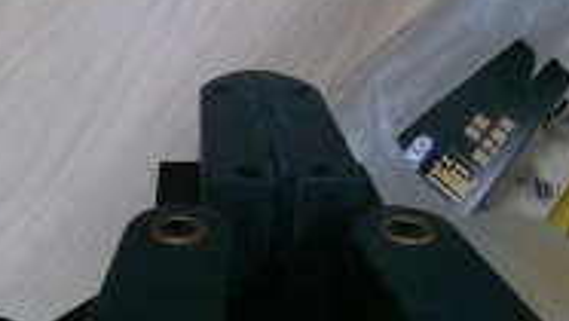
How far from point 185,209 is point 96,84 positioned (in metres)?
0.32

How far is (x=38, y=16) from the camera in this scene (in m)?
0.39

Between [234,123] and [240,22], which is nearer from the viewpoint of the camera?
[234,123]

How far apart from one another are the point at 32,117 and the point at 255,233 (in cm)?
31.3

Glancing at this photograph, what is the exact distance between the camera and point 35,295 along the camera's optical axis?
0.34 meters

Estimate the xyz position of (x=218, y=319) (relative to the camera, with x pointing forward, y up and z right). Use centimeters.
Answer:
(6.4, -1.5, -0.6)

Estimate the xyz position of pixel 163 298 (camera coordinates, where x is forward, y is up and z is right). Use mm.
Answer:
(66, -14, -12)

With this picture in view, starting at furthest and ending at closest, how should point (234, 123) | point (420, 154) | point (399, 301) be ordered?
point (420, 154)
point (234, 123)
point (399, 301)

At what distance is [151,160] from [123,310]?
314mm

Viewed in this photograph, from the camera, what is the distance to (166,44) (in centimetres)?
39.5

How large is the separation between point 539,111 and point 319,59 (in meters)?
0.13

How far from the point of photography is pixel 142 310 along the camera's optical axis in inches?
2.54

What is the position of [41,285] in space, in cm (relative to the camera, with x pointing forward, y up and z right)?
(34.2, -6.6, -12.9)

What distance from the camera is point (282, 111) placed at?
0.384ft

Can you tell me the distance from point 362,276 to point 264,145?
29mm

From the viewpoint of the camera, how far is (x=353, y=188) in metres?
0.09

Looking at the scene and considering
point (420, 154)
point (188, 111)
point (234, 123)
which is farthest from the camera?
point (188, 111)

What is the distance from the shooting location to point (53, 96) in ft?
1.22

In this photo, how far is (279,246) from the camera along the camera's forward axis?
92mm

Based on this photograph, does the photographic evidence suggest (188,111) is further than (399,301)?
Yes

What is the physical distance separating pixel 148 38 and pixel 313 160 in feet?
1.05

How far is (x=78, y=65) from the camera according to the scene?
1.251ft
